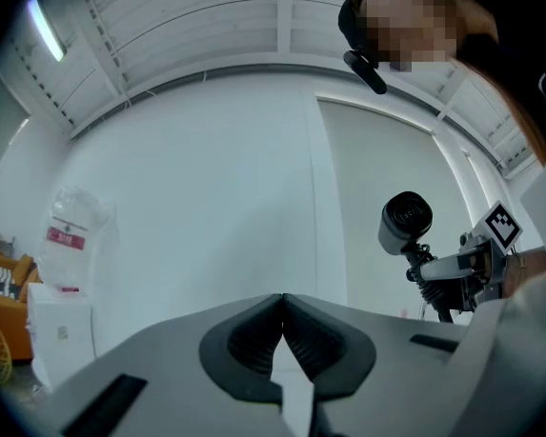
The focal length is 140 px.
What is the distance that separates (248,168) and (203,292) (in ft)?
1.674

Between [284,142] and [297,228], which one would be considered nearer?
[297,228]

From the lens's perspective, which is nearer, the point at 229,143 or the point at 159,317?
the point at 159,317

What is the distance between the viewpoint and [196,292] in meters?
0.419

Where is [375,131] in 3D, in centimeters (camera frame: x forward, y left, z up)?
(92.5, -83.1, 72.9)

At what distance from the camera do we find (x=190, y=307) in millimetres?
394

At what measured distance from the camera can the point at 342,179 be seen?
0.701m

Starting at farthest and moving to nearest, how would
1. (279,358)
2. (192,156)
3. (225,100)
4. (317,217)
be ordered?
1. (225,100)
2. (192,156)
3. (317,217)
4. (279,358)

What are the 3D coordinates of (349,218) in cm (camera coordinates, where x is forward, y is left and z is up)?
(61.0, -35.0, 0.2)

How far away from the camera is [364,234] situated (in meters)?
0.579

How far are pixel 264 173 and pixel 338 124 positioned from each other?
2.690 feet

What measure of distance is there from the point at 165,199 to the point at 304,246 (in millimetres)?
628

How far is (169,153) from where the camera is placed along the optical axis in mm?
693

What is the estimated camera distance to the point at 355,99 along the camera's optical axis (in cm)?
108.1

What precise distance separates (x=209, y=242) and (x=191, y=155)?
1.600 ft

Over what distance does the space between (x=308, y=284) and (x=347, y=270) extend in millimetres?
195

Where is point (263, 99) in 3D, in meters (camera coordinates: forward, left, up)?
(0.874, 0.079, 0.855)

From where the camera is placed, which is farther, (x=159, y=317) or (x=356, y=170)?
(x=356, y=170)

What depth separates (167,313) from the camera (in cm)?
38.1

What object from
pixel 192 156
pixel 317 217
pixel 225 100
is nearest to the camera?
pixel 317 217

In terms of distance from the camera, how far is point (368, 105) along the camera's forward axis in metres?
1.088

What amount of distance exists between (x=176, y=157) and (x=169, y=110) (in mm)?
754

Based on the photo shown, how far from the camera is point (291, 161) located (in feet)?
2.049
